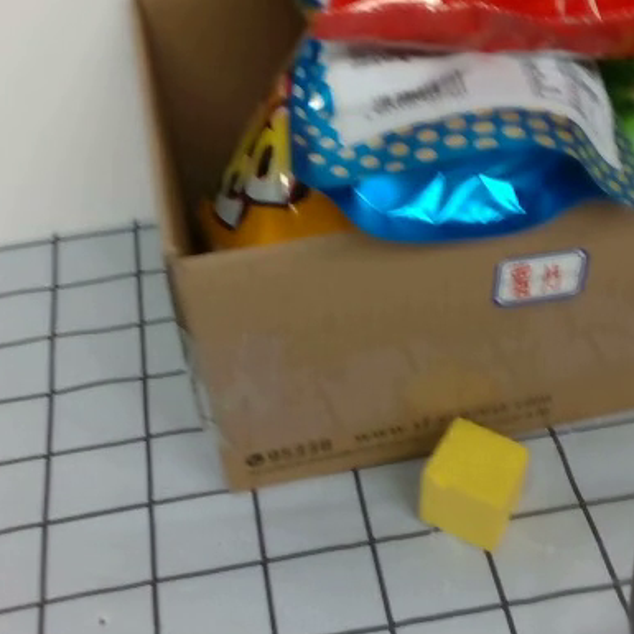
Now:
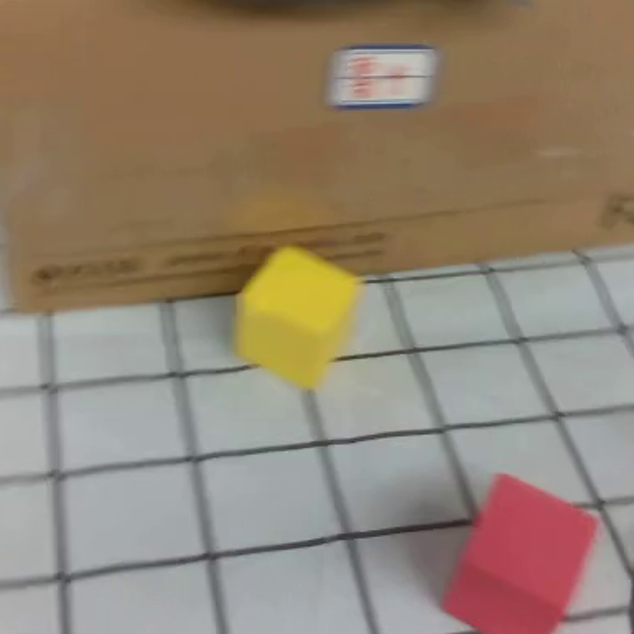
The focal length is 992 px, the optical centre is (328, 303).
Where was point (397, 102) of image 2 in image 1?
[555, 295]
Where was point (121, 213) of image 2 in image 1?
[315, 407]
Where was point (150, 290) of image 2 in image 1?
[340, 463]
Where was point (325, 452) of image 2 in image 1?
[508, 613]
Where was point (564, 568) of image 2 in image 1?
out of view
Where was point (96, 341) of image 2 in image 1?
[298, 512]
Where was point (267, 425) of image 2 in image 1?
[457, 588]
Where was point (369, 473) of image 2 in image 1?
[556, 633]
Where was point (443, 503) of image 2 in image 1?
out of view
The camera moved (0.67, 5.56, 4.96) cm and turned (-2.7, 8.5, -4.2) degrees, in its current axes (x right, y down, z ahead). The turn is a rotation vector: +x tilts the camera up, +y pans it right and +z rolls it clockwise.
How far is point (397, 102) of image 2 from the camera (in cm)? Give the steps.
Same point in image 1: (555, 295)
Lens distortion: small
Corrected for the turn = (555, 295) rotated by (2.7, -8.5, 4.2) degrees = (406, 260)
Parallax in y = 260 - 102 = 158 px
Pixels from centre = 260 - 303 = -43 px
Depth = (focal length · move down - pixels from centre · move ahead) / parallax = (992 · 5.56 - (-43) · 4.96) / 158 = (5515.52 - (-213.28)) / 158 = 5728.8 / 158 = 36.3 cm
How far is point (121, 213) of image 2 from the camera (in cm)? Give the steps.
Same point in image 1: (315, 407)
Lens distortion: small
Corrected for the turn = (315, 407) rotated by (2.7, -8.5, 4.2) degrees = (161, 354)
Parallax in y = 354 - 213 = 141 px
Pixels from centre = 354 - 303 = 51 px
Depth = (focal length · move down - pixels from centre · move ahead) / parallax = (992 · 5.56 - 51 · 4.96) / 141 = (5515.52 - 252.96) / 141 = 5262.56 / 141 = 37.3 cm
